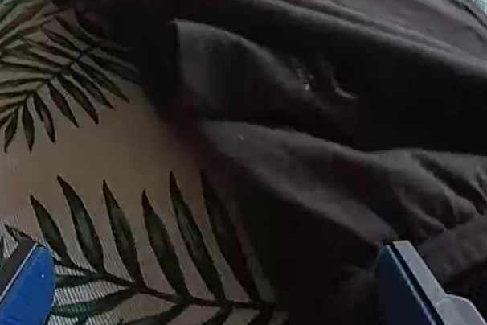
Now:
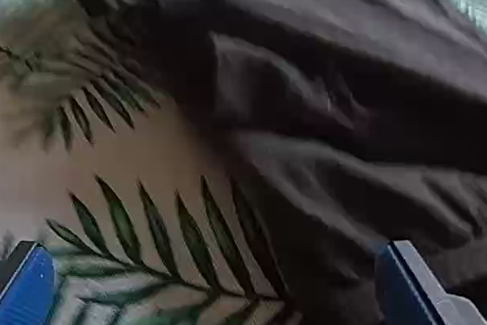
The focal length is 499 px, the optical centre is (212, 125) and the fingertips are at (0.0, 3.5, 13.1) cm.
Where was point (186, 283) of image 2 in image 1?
[151, 291]
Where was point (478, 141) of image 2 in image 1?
[473, 120]
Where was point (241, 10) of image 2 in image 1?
out of view
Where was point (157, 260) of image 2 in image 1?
[120, 266]
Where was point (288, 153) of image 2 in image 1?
[262, 145]
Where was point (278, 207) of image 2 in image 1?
[260, 201]
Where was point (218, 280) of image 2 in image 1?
[187, 286]
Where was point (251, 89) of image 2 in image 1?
[220, 76]
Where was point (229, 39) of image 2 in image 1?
[194, 24]
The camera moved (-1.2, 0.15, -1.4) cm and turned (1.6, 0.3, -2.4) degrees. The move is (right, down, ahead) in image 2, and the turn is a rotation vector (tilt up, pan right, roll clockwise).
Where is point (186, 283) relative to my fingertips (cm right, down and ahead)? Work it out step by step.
In image 1: (151, 291)
Lens distortion: small
Without the rotation = (151, 291) rotated by (-1.6, -0.3, 2.4) degrees = (140, 304)
Disparity in x = 140 − 186 = -46 px
Pixels from centre = 140 − 212 = -72 px
Depth = (focal length × move right − pixels from centre × move ahead) / disparity = (499 × (-1.2) − (-72) × (-1.4)) / (-46) = (-598.8 − 100.8) / (-46) = -699.6 / (-46) = 15.2 cm
Right of the camera ≈ -0.8 cm
Down from the camera ≈ 5.0 cm
From the fingertips = (right, down, depth) − fingertips = (-0.8, 5.0, 15.2) − (0.0, 3.5, 13.1) = (-0.8, 1.5, 2.1) cm
Between the fingers? no
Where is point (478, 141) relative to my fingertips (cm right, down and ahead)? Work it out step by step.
In image 1: (473, 120)
Lens distortion: too large to triangulate
Depth by eye ≈ 18.6 cm
Right of the camera ≈ 11.0 cm
Down from the camera ≈ 0.7 cm
From the fingertips = (right, down, depth) − fingertips = (11.0, 0.7, 18.6) − (0.0, 3.5, 13.1) = (11.0, -2.8, 5.5) cm
Between the fingers? no
